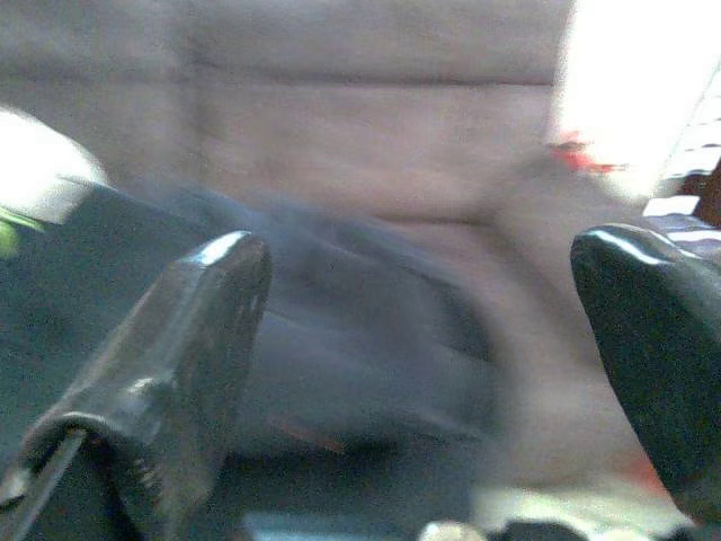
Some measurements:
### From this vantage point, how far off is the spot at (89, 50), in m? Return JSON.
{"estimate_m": 0.858}

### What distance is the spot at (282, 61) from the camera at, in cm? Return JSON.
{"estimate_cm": 89.4}

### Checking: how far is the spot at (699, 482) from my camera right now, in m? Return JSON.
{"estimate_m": 0.068}

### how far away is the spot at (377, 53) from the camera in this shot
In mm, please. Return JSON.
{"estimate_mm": 913}

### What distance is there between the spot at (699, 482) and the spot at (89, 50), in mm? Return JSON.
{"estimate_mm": 1071}

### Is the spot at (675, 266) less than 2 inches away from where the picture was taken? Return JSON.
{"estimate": false}

